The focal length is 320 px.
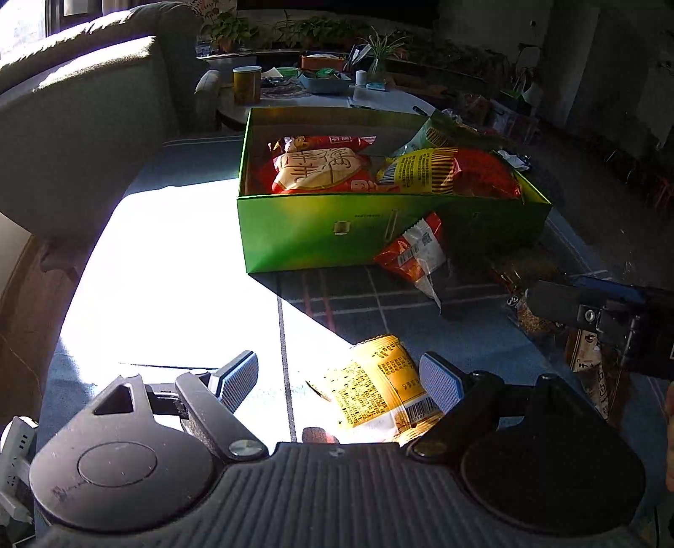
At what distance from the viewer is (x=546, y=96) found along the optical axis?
112.50 inches

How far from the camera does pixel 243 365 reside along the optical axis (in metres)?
0.118

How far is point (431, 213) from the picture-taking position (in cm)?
21.6

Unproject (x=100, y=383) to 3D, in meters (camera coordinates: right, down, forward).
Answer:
(-0.152, 0.065, 0.154)

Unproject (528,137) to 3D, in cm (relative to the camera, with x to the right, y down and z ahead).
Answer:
(174.2, -132.3, 227.7)

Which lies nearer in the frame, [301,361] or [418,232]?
[301,361]

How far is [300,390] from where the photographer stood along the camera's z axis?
17.5cm

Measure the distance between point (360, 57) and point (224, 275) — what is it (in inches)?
47.89

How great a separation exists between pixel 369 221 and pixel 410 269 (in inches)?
1.82

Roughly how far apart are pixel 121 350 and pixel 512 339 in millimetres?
281

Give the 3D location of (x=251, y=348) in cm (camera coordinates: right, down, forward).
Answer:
(-5.4, 4.1, 19.1)

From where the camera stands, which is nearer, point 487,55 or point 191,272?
point 191,272

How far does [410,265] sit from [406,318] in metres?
0.038

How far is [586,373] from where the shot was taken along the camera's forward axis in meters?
0.171

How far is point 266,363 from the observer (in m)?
0.185

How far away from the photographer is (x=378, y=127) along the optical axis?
355 mm

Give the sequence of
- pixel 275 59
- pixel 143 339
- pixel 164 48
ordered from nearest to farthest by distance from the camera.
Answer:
1. pixel 143 339
2. pixel 164 48
3. pixel 275 59

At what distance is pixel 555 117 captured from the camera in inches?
116.22

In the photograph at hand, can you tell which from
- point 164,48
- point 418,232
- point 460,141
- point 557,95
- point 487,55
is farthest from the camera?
point 557,95

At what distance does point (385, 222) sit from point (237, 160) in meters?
0.231

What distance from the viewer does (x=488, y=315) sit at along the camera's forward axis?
226 mm

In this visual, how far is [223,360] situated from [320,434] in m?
0.074

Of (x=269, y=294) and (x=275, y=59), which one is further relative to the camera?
(x=275, y=59)
